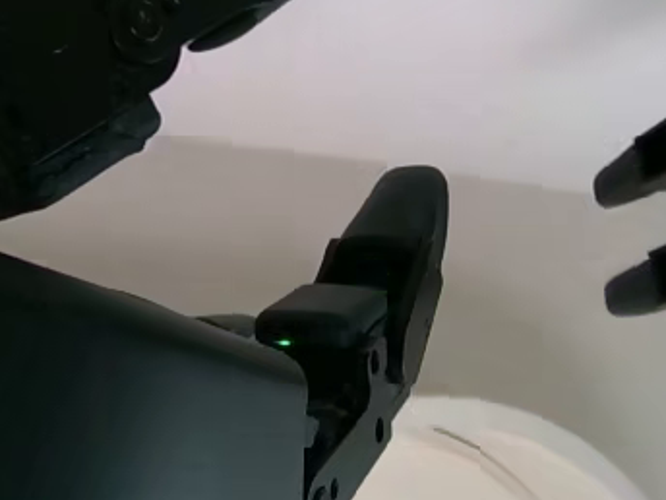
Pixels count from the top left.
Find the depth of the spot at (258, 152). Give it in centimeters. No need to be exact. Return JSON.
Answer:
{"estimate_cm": 77}
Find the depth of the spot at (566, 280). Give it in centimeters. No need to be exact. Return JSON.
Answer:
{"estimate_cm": 126}
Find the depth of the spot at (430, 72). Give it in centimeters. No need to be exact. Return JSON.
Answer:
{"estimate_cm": 56}
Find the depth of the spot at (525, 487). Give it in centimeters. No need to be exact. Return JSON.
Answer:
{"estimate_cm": 113}
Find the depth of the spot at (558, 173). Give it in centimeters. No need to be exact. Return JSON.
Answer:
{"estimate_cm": 88}
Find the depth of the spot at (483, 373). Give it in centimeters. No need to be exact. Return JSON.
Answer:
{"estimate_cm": 123}
